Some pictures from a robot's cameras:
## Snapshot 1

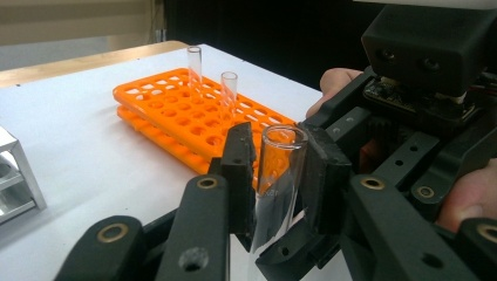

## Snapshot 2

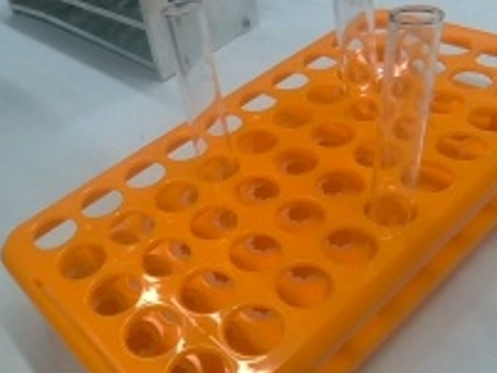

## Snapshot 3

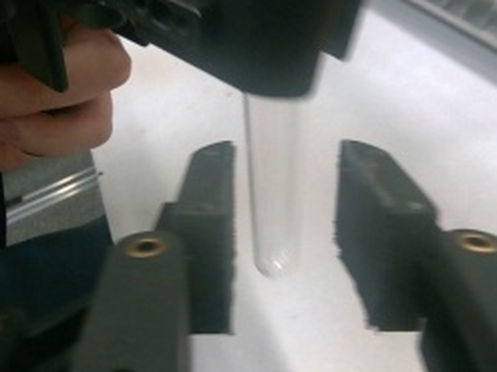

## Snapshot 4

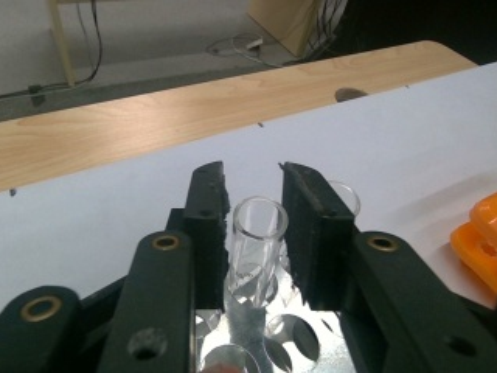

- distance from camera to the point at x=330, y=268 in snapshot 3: 21 cm
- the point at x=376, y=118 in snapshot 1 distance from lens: 13 cm
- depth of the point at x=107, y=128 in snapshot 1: 32 cm
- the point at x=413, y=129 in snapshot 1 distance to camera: 12 cm
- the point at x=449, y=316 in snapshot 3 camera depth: 6 cm
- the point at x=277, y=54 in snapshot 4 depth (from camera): 182 cm
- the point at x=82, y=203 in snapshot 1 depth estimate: 23 cm
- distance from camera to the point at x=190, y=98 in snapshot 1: 32 cm
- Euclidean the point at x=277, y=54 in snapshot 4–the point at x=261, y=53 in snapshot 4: 8 cm
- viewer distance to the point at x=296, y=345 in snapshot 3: 19 cm
